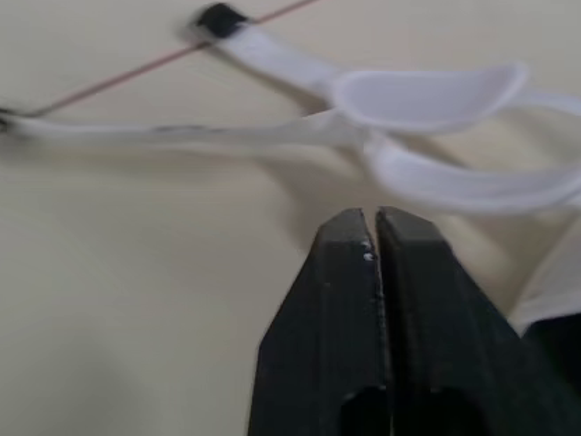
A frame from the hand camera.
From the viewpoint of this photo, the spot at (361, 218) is 8.8 centimeters away.
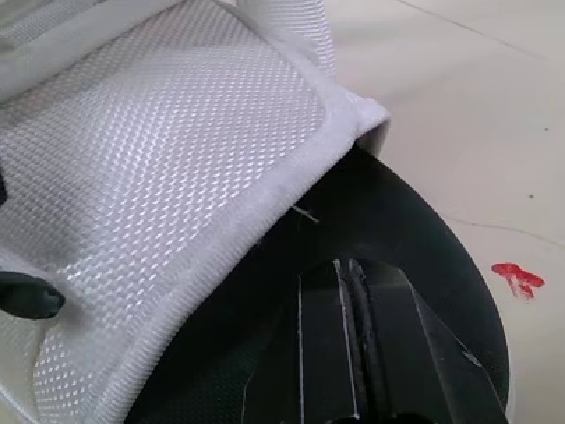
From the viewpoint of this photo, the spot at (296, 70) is 12.3 centimeters away.
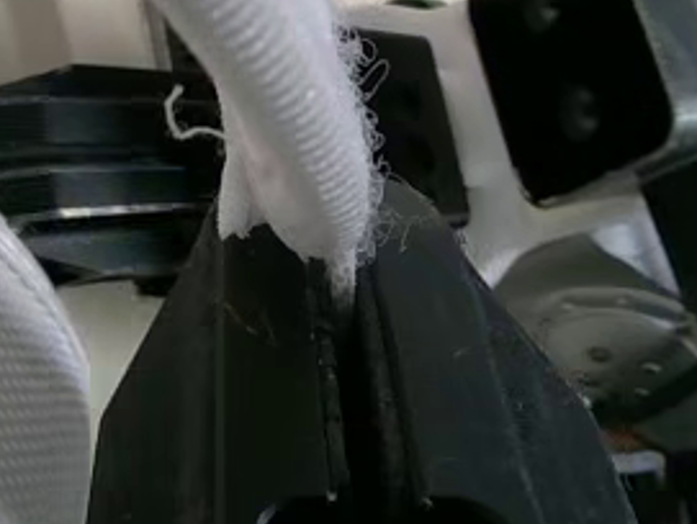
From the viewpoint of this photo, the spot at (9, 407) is 11.3 centimeters away.
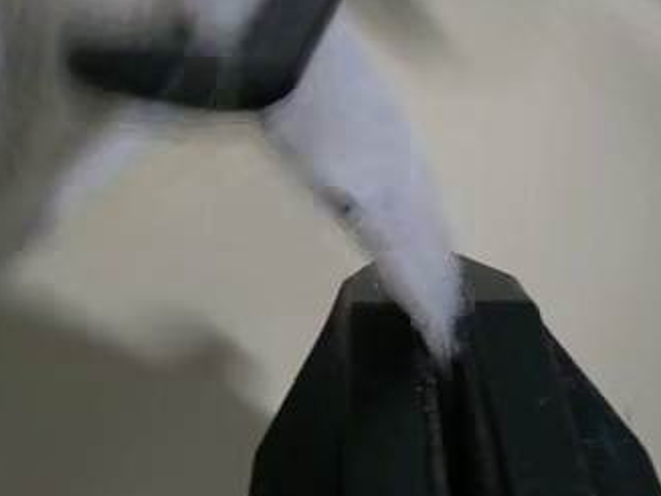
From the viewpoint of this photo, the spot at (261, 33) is 6.4 centimeters away.
